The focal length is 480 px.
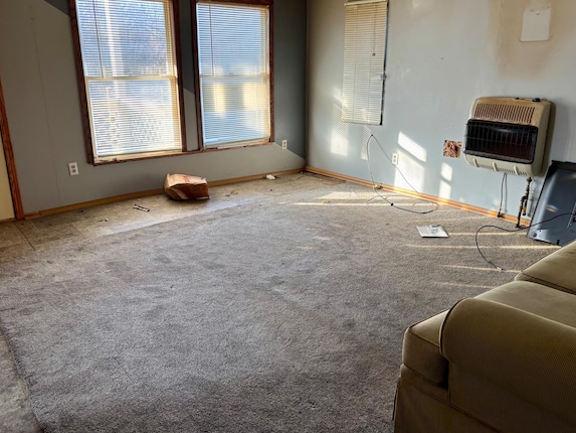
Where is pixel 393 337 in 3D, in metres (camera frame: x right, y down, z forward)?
(0.52, 0.60, 2.38)

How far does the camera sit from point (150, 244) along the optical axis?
11.9 feet

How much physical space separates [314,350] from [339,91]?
147 inches

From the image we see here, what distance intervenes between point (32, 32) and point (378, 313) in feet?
11.5

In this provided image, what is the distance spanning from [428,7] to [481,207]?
1.88 metres

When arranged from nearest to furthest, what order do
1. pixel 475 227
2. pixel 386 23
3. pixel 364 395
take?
pixel 364 395 < pixel 475 227 < pixel 386 23

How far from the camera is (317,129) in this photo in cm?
579

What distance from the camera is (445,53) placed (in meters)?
4.30

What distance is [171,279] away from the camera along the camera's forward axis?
3.04 metres

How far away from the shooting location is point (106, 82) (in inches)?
172

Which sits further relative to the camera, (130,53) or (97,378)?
(130,53)

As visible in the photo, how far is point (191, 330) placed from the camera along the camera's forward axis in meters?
2.45

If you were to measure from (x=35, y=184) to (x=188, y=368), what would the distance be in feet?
9.31

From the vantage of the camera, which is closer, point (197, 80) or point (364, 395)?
point (364, 395)

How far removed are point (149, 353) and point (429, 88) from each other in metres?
3.50

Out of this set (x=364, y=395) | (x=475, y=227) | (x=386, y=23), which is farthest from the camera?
(x=386, y=23)

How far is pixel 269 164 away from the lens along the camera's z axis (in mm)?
5739

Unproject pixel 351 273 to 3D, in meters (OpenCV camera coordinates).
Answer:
(0.41, 0.37, 3.09)

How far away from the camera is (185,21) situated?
4.70 meters

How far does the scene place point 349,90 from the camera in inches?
206

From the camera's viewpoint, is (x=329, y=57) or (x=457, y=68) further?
(x=329, y=57)

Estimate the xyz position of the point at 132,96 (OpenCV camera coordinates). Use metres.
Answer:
(-1.47, -1.13, 4.56)

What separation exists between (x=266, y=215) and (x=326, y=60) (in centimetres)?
220
